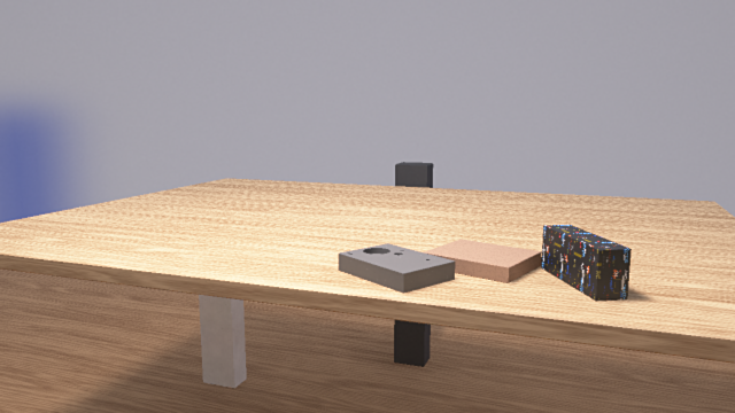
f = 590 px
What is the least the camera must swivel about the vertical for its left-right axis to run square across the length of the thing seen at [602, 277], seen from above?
About 9 degrees.
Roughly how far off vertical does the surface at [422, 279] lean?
About 0 degrees.
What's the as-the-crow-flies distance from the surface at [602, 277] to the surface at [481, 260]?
About 7 in.
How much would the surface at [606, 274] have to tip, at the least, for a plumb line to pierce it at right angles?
About 90 degrees.
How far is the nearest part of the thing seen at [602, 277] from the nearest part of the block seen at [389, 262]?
About 6 in.
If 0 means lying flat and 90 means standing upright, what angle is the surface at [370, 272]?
About 90 degrees.
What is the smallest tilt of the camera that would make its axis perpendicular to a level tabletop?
About 80 degrees.
